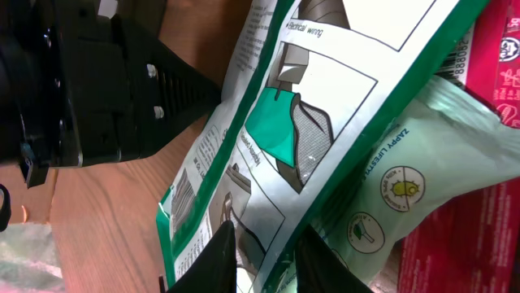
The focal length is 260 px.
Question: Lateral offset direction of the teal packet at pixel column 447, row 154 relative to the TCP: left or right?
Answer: right

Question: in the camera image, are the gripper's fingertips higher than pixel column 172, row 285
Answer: yes

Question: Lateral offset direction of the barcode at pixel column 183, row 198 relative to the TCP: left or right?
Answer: left

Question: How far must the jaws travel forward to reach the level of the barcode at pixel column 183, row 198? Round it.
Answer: 7 cm

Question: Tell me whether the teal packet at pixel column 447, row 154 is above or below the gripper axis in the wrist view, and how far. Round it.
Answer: 4 cm up

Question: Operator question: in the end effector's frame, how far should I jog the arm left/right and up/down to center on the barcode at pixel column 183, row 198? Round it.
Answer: 5 cm left, 3 cm down

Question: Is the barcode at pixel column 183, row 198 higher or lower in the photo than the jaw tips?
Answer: higher

